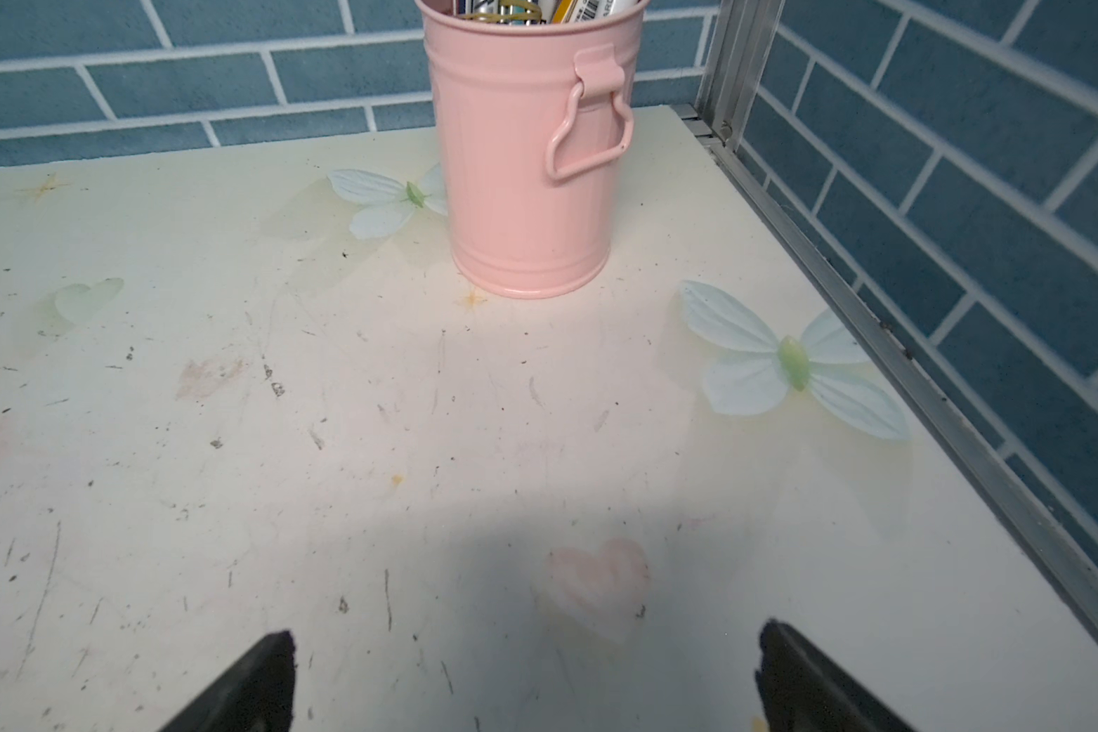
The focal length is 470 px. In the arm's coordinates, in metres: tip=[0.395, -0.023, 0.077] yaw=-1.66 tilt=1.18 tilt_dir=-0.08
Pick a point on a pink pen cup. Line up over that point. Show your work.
Pink pen cup: pixel (526, 144)
Spot straight below the gripper: (520, 708)
Offset right in the image ≈ 0.003 m
Offset up in the image ≈ 0.168 m
Image right, in the arm's axes = (cos(yaw), sin(yaw)) = (cos(-1.66), sin(-1.66)) = (-0.089, -0.996)
Image up, in the arm's axes = (-sin(yaw), cos(yaw)) = (0.996, -0.089)
Move = offset right × image right + offset up × image up = 0.003 × (-0.089, -0.996) + 0.168 × (0.996, -0.089) = (0.167, -0.018) m
New position = tip + move = (0.395, -0.023) + (0.167, -0.018) = (0.562, -0.041) m
Length of the move = √(0.167² + (-0.018)²) = 0.168 m
Already lined up (within 0.02 m)? 0.168 ≥ 0.02, so no
